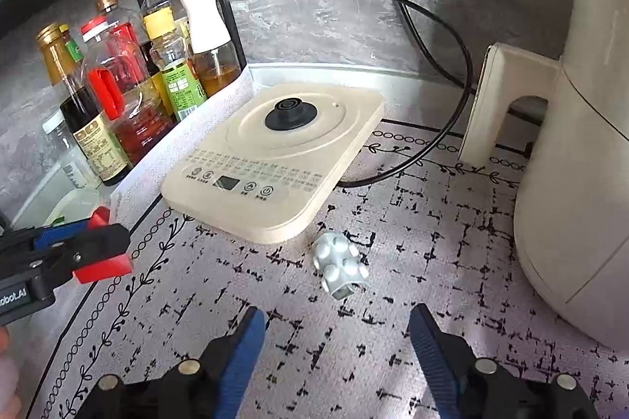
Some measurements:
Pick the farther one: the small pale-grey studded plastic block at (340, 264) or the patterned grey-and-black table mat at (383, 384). The small pale-grey studded plastic block
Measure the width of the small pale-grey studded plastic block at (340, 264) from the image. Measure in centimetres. 3.1 cm
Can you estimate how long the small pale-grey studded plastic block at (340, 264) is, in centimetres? 4.5 cm
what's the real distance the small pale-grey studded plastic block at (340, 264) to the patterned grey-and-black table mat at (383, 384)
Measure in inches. 3.2 in
